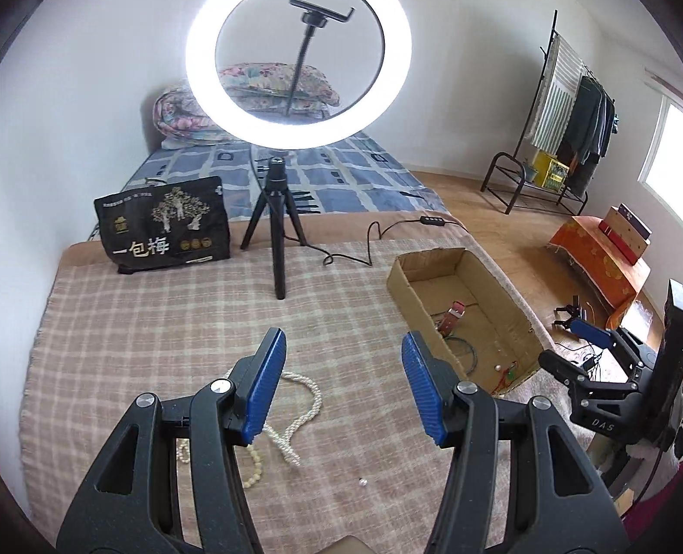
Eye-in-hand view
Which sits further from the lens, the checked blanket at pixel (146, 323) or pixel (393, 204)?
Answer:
pixel (393, 204)
